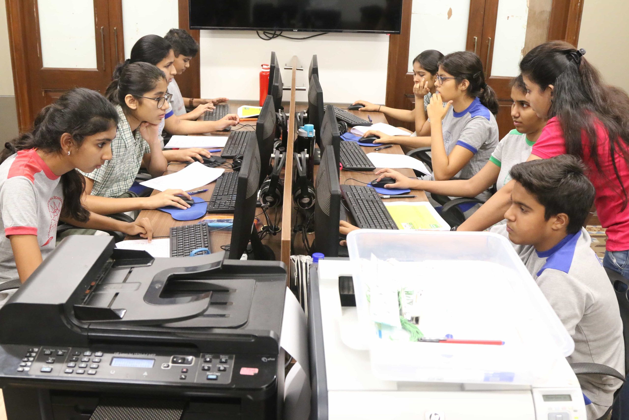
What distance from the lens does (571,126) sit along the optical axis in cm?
169

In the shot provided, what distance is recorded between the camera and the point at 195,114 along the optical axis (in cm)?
346

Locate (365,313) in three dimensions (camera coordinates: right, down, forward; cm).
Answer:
(9, 18, 96)

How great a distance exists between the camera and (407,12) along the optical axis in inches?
158

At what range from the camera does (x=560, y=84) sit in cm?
177

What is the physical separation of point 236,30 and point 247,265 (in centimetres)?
314

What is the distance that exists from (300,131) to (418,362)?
1.55m

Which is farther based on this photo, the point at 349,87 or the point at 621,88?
the point at 349,87

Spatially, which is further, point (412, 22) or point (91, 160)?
point (412, 22)

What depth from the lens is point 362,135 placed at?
3.21 m

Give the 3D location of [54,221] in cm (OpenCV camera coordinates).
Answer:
(-86, 4, 181)

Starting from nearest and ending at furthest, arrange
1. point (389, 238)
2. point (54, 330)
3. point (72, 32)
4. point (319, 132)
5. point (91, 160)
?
1. point (54, 330)
2. point (389, 238)
3. point (91, 160)
4. point (319, 132)
5. point (72, 32)

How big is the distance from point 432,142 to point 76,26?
2.82 metres

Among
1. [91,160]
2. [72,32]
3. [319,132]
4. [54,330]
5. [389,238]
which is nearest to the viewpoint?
[54,330]

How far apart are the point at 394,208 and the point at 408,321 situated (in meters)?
1.23

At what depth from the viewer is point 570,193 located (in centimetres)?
139

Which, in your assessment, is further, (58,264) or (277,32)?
(277,32)

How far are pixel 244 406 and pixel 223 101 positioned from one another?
127 inches

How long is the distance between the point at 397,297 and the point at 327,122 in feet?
3.81

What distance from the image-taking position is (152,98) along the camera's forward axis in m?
2.36

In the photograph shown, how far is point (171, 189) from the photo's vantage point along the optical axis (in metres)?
2.16

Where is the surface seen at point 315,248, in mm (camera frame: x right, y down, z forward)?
(4, 115, 1633)

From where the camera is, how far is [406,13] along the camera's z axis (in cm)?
400
